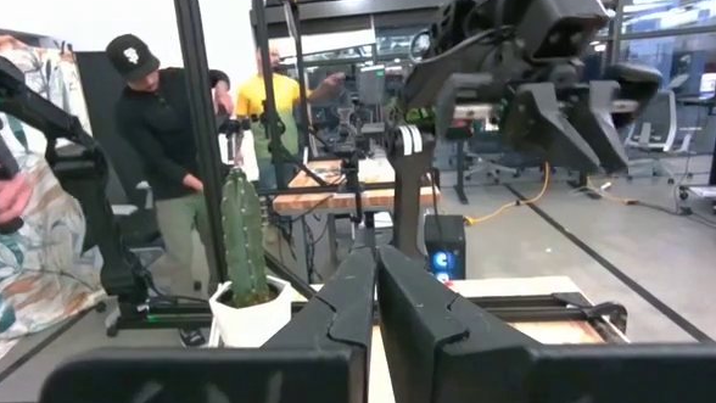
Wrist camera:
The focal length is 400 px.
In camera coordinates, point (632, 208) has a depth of 400 cm.
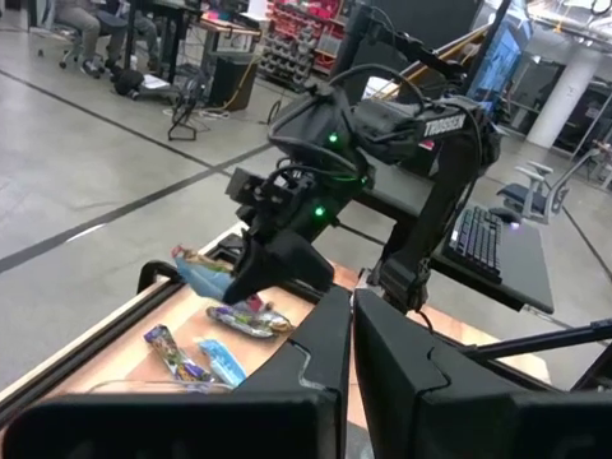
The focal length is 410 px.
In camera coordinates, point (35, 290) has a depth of 171 cm.
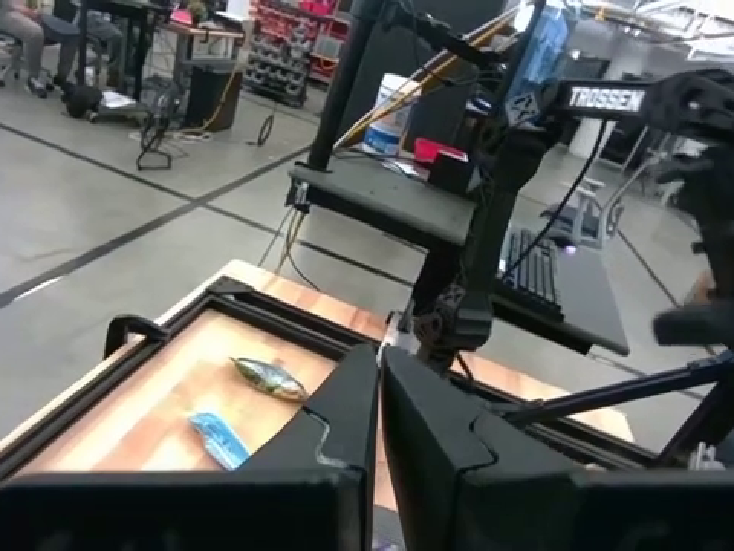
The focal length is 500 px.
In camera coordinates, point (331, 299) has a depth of 93 cm.
